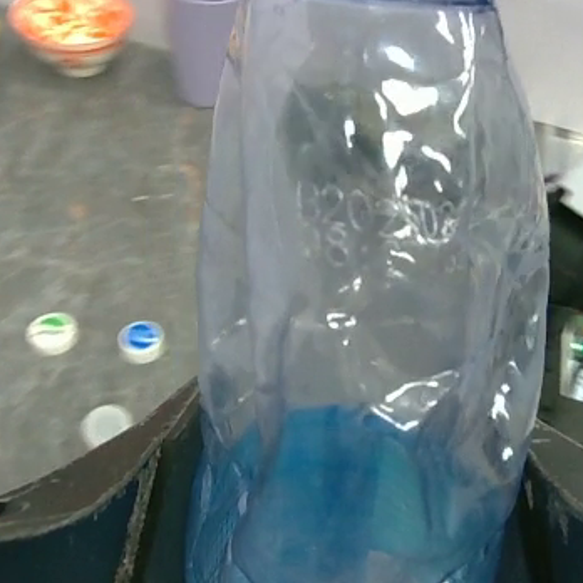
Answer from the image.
Would the lens need a shorter focus distance for the blue-tinted bottle at (366, 314) than for the loose caps?
=> Yes.
If the blue-tinted bottle at (366, 314) tows the loose caps behind it, which way is the pair heading in the image, left or right?
=> Right.
If the blue-tinted bottle at (366, 314) tows the loose caps behind it, which way is the pair heading in the image, left or right?
=> Right.
Is it false that the blue-tinted bottle at (366, 314) is closer to the camera than the loose caps?
=> No.
